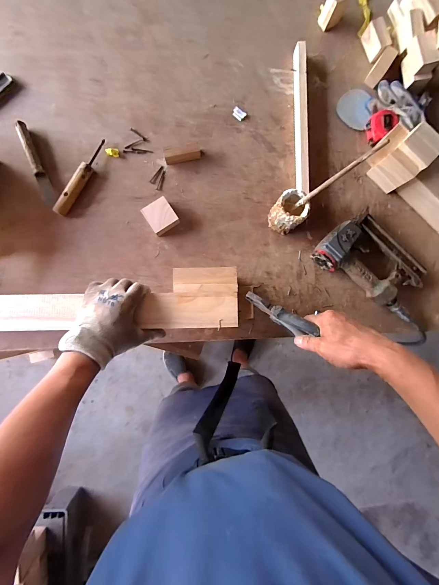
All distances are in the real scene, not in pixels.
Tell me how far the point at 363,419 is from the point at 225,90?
1.447 m

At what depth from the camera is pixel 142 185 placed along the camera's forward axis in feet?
1.905

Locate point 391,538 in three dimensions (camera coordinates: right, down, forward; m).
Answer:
(0.891, 1.277, 1.342)

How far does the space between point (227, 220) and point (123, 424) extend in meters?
1.167

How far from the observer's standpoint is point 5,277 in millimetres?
552

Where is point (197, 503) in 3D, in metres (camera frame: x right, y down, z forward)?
(-0.021, 0.206, 0.253)

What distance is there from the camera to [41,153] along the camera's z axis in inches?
22.41

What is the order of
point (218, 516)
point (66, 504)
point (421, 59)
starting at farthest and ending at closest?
point (66, 504), point (421, 59), point (218, 516)

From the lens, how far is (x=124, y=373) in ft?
4.222

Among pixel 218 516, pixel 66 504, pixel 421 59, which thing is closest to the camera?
pixel 218 516

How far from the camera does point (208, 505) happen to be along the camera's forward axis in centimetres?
24.7

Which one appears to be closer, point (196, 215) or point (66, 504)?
point (196, 215)

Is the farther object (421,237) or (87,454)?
(87,454)

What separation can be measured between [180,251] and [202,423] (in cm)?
35.8

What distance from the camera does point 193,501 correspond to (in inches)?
10.17

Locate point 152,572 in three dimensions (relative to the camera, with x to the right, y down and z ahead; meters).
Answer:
(-0.051, 0.214, 0.198)

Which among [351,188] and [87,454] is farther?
[87,454]

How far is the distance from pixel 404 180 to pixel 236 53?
0.476 metres

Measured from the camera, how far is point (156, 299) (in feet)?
1.525

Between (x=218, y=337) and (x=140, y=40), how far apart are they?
684 millimetres

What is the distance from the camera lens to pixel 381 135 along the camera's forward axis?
0.577 m

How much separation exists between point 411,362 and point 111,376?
1306mm

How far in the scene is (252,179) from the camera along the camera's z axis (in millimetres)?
591
